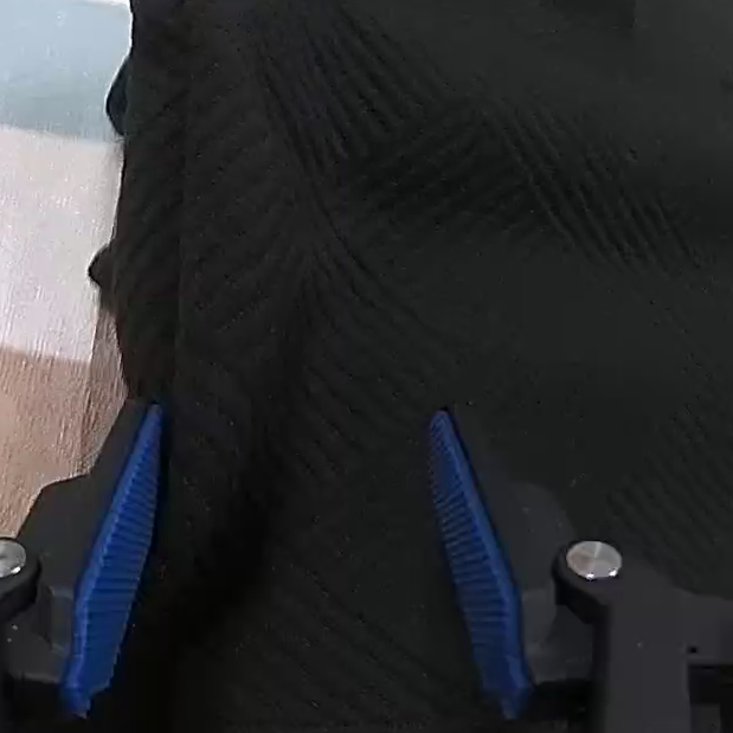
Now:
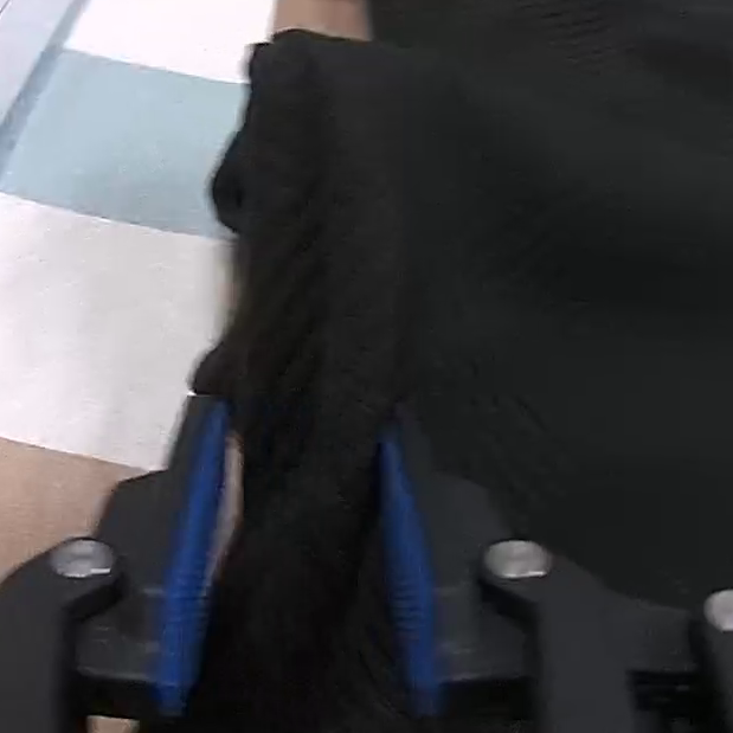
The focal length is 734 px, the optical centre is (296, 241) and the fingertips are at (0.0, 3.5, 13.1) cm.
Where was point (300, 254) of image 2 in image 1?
[173, 160]
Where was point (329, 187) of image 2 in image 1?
[205, 101]
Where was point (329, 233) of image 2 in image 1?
[206, 144]
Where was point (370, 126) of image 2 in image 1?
[249, 46]
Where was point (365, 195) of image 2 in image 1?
[244, 109]
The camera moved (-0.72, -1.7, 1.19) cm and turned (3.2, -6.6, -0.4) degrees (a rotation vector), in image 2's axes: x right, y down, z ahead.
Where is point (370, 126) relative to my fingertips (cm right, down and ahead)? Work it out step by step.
In image 1: (249, 46)
Lens distortion: too large to triangulate
Depth by eye ≈ 16.4 cm
Right of the camera = (x - centre x) · depth / focal length = (370 - 296) · 16.4 / 734 = 1.7 cm
Down from the camera = (y - centre y) · depth / focal length = (126 - 241) · 16.4 / 734 = -2.6 cm
From the fingertips = (right, down, depth) - fingertips = (1.7, -2.6, 16.4) - (0.0, 3.5, 13.1) = (1.7, -6.1, 3.3) cm
Between the fingers? no
